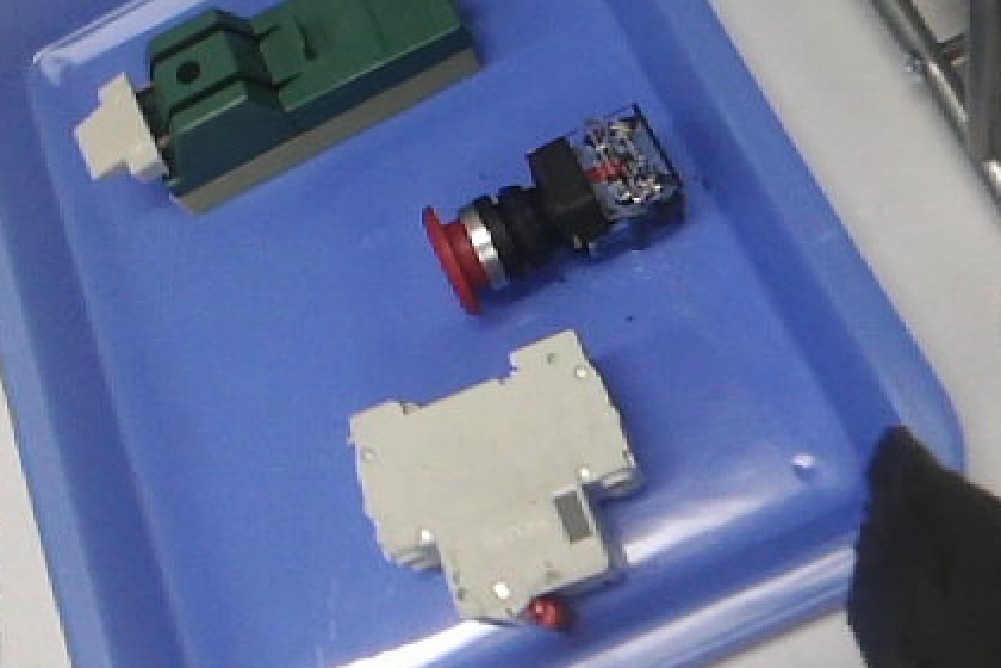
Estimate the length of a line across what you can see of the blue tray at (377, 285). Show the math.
Real span ≈ 25.6 cm
Edge pixels: (19, 444), (769, 112)
Span in pixels = √((769 − 19)² + (444 − 112)²) = 820 px
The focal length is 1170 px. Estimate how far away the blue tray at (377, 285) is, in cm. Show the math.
Depth = focal length × real span ÷ span in pixels = 1170 × 25.6 ÷ 820 = 36.5 cm
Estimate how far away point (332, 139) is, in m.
0.410
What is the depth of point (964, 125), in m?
0.338
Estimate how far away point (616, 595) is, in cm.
33.3
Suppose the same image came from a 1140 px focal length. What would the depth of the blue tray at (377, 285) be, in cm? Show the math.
Depth = focal length × real span ÷ span in pixels = 1140 × 25.6 ÷ 820 = 35.6 cm
